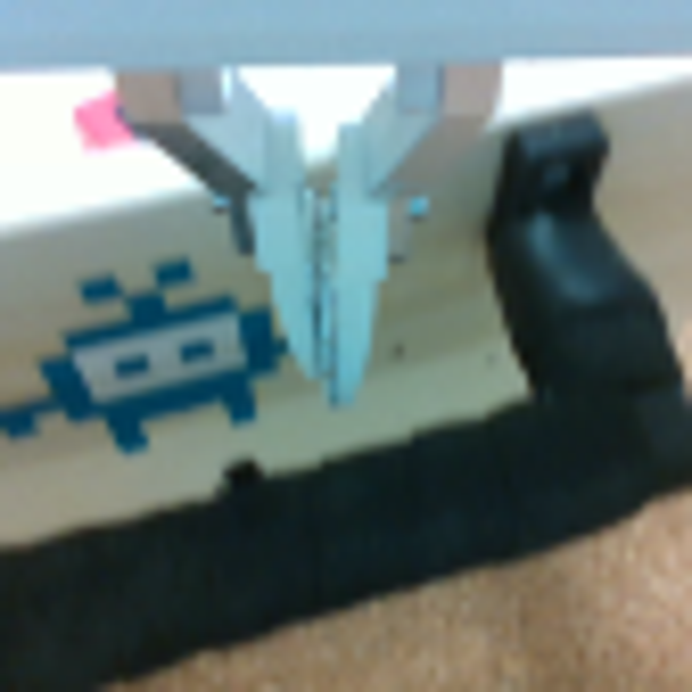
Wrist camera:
How far from the point at (383, 284) is the pink block at (86, 135) (m)?
0.089

Tell me the distance between the camera and the pink block at (86, 135). In m, please.
0.231

does the point at (432, 333) sit closer to the lens than the point at (177, 185) does
Return a boolean.
false

I need to know which of the point at (383, 284) and the point at (37, 185) is farther from the camera.
point at (383, 284)

What distance is the point at (160, 284) from the camera at (m)?
0.195

